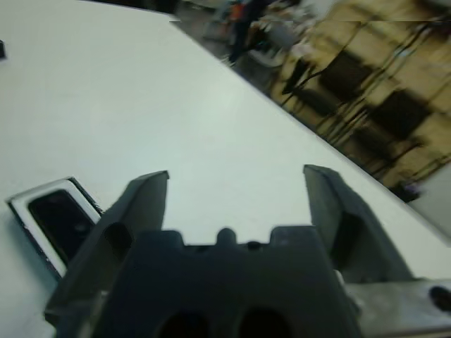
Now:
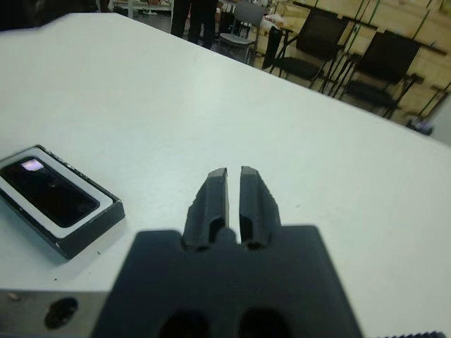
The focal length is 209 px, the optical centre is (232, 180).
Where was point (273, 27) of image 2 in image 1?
[301, 58]
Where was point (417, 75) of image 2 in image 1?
[423, 138]
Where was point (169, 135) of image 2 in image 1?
[194, 177]
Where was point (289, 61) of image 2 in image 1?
[308, 94]
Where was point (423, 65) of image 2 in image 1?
[433, 129]
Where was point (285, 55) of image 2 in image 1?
[306, 87]
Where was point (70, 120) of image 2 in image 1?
[102, 140]
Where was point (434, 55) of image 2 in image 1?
[445, 123]
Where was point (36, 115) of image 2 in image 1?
[68, 128]
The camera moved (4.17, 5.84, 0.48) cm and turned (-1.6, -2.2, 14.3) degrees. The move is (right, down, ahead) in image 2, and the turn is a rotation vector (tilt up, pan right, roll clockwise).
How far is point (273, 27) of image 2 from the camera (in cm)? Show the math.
Same point in image 1: (301, 58)
Lens distortion: small
With the camera's turn undone = (301, 58) rotated by (1.6, 2.2, -14.3) degrees = (277, 34)
Parallax in y = 34 - 27 = 7 px, too small to triangulate
Estimated depth ≈ 193.2 cm
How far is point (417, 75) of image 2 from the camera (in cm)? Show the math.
Same point in image 1: (423, 138)
Lens distortion: small
With the camera's turn undone = (423, 138) rotated by (1.6, 2.2, -14.3) degrees = (422, 81)
Parallax in y = 81 - 75 = 6 px, too small to triangulate
Estimated depth ≈ 181.0 cm
